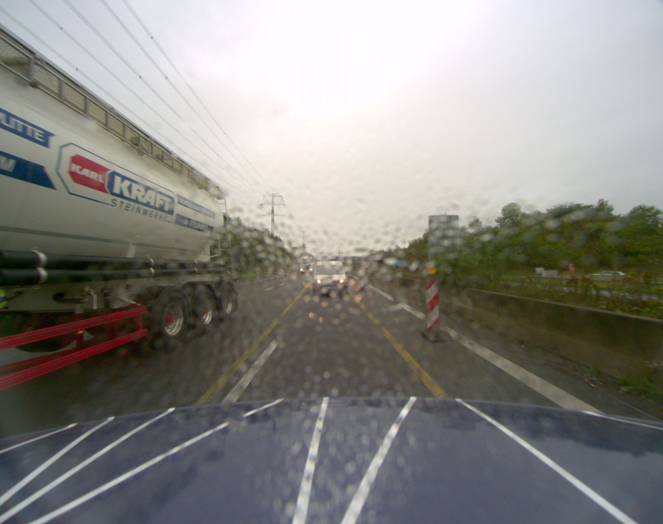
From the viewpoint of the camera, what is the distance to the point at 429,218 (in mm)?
11054

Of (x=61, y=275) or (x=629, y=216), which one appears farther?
(x=629, y=216)

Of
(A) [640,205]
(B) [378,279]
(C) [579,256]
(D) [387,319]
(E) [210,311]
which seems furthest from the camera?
(A) [640,205]

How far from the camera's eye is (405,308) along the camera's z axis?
9.42 meters

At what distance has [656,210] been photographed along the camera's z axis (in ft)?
203

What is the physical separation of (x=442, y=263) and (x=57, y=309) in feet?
28.0

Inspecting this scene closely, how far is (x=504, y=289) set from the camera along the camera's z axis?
8.32 meters

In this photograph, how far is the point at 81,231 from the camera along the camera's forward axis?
2985 millimetres

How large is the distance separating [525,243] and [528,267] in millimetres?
5954

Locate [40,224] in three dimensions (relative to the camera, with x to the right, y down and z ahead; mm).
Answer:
(-2945, -371, 2552)

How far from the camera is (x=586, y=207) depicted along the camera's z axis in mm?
74324

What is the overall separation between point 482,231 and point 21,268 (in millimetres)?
92036

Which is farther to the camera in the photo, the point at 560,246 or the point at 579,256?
the point at 560,246

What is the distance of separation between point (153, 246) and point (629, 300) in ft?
26.9

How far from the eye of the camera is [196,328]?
5414mm

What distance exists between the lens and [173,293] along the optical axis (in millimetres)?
5586

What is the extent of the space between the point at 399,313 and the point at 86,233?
26.2 feet

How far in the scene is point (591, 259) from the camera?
51397 mm

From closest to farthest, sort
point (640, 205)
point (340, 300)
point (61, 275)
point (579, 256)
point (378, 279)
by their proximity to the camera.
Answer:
point (61, 275) < point (340, 300) < point (378, 279) < point (579, 256) < point (640, 205)

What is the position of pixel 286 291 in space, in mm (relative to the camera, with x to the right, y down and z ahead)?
(-2982, 1957, 16725)

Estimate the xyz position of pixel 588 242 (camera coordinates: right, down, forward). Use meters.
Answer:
(55.91, -4.09, 57.46)

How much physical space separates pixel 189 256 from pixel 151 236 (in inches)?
54.2

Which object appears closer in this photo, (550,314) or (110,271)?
(110,271)
